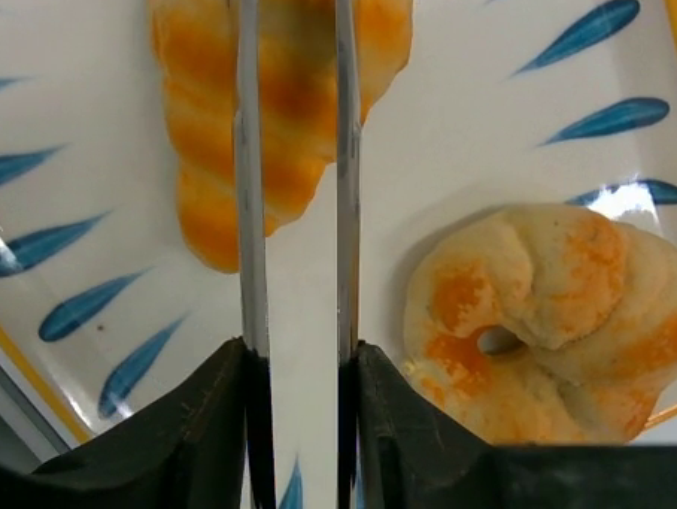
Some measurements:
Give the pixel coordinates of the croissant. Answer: (194,91)
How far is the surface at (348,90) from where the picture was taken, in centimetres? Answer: 16.3cm
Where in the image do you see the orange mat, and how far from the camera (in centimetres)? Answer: I don't see an orange mat.
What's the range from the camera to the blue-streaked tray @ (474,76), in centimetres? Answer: 21.0cm
